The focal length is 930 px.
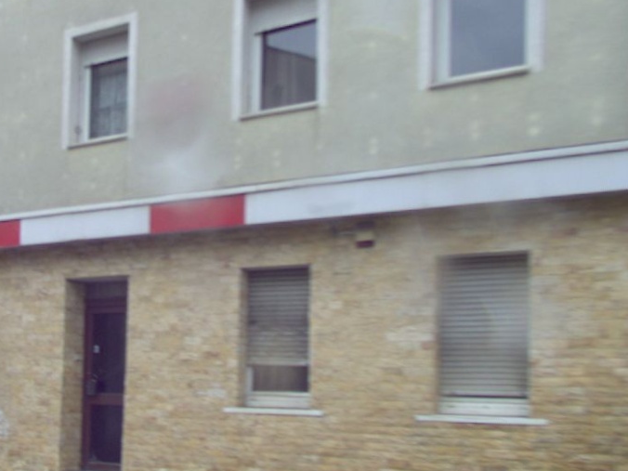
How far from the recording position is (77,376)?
436 inches

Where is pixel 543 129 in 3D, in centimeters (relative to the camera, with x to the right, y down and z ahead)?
(193, -87, 905)

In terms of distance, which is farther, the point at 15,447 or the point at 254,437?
the point at 15,447

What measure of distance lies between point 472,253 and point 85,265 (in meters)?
4.47

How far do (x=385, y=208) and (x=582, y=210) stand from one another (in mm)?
1647

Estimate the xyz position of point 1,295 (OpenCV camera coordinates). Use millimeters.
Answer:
(-3954, 706, 11407)

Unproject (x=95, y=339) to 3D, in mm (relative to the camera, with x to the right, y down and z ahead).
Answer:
(-2686, 1225, 11315)

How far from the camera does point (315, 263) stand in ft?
32.2

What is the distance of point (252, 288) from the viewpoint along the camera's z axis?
405 inches

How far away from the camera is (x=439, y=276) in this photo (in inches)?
368

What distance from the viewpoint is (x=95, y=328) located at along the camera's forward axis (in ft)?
37.2

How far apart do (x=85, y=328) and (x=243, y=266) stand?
2544 mm

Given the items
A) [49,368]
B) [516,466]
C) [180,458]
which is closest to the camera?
[516,466]

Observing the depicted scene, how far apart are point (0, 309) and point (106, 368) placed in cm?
176

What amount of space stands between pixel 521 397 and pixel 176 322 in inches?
143

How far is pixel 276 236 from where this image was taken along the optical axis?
10066mm

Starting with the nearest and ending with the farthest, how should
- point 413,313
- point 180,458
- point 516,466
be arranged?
point 516,466 → point 413,313 → point 180,458

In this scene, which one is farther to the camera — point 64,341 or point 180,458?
point 64,341

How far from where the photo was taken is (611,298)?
28.5 ft

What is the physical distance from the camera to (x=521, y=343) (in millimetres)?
9126

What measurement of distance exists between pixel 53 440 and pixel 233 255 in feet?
10.4

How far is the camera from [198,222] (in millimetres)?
10079

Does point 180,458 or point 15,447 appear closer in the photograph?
point 180,458
